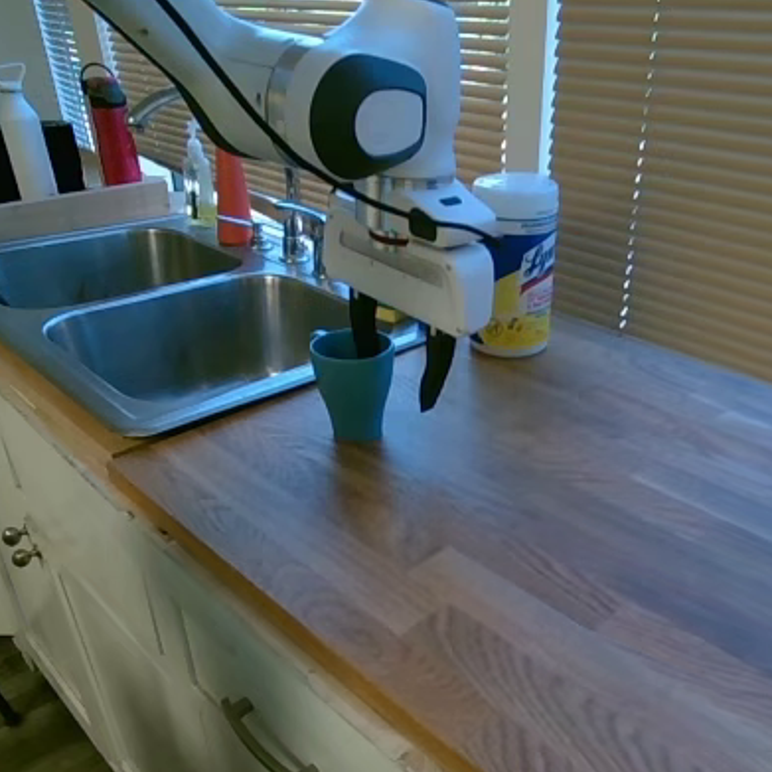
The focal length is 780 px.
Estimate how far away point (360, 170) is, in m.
0.565
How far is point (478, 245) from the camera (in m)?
0.653
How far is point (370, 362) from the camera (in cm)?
79.5
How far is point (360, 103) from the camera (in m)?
0.532
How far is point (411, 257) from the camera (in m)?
0.681
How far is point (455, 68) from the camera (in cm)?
60.4
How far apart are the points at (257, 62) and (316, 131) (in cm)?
7.8
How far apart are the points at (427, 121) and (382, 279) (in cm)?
16.4
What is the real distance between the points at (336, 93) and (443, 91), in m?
0.112
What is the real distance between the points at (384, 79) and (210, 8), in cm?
14.0
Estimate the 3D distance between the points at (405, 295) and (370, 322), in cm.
8.1
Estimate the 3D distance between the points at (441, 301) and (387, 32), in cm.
20.6
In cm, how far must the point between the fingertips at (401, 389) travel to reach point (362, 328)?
7.2
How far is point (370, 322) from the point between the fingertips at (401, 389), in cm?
7.3
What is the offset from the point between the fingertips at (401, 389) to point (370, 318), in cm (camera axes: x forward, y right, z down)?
-1.8, -3.0, -6.9
